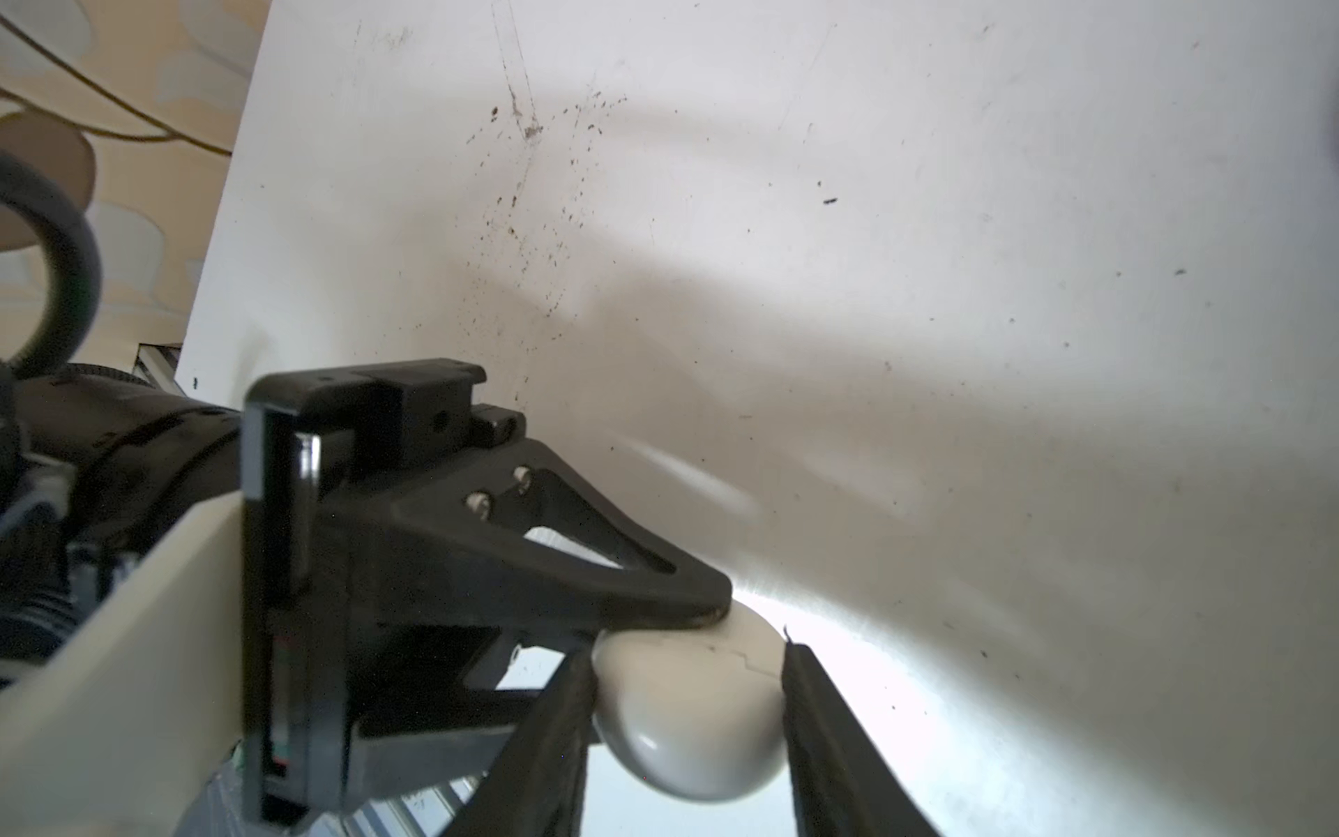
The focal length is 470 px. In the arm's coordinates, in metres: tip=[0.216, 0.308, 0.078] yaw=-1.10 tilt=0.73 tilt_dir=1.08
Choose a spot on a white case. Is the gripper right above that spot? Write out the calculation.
White case: at (689, 747)
Where the gripper would land: (682, 676)
Gap right in the image: about 0.005 m
Gap up in the image: about -0.008 m
Image right, in the arm's axes = (cos(yaw), sin(yaw)) = (cos(-1.10), sin(-1.10)) = (0.454, -0.891)
Image up, in the arm's axes = (-sin(yaw), cos(yaw)) = (0.891, 0.454)
Move = gap right * image right + gap up * image up = 0.005 * (0.454, -0.891) + (-0.008) * (0.891, 0.454) = (-0.005, -0.008) m
New position = tip + move = (0.216, 0.308) + (-0.005, -0.008) = (0.211, 0.300) m
Length of the move = sqrt((-0.005)^2 + (-0.008)^2) = 0.009 m
Lined up (within 0.02 m)? 0.009 < 0.02, so yes
